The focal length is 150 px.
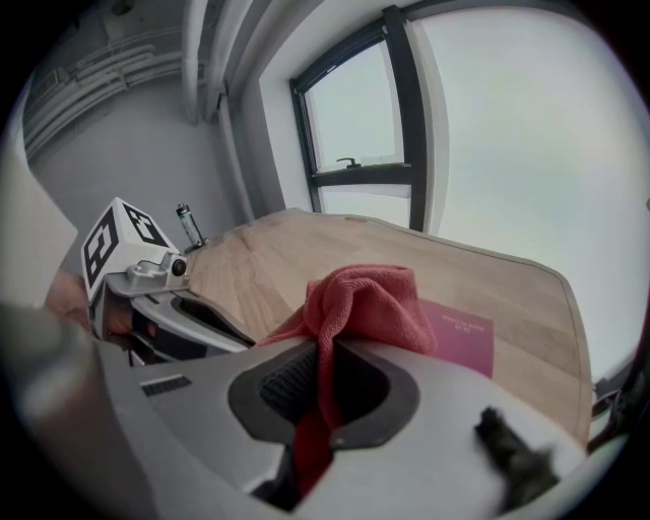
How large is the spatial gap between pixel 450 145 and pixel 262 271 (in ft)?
2.980

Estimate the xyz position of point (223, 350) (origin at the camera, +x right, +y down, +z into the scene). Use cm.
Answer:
(-7.3, 6.5, 8.7)

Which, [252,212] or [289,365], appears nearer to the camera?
[289,365]

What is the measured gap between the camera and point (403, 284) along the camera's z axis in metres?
0.100

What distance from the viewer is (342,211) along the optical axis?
1250 mm

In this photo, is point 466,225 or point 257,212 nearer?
point 466,225

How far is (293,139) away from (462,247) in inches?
53.00

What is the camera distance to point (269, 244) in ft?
1.740

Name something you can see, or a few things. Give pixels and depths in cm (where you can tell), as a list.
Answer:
- book [465,342]
- cloth [369,300]: 9.4 cm

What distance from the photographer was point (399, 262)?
30.6cm

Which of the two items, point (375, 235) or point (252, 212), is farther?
point (252, 212)

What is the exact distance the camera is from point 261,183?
57.42 inches

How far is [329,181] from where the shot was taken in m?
1.147

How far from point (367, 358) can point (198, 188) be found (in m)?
2.358

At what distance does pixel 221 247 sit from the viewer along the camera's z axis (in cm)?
62.0

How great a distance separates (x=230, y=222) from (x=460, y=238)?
2.316 meters

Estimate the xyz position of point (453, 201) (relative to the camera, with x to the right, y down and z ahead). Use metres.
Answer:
(0.613, -0.280, 0.594)

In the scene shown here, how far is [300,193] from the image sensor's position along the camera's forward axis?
4.140 feet
